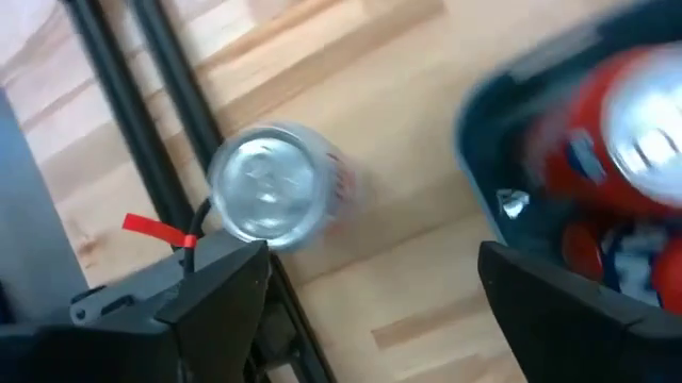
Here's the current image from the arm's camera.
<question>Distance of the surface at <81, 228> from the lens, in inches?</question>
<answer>Looks like 13.2 in.</answer>
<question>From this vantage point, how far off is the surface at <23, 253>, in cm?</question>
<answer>Approximately 35.4 cm.</answer>
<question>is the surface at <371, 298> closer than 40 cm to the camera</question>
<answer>yes</answer>
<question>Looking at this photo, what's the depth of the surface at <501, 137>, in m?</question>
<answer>It's 0.241 m away.</answer>
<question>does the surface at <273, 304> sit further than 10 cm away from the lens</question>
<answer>yes</answer>
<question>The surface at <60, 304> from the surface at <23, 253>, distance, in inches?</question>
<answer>roughly 2.7 in</answer>
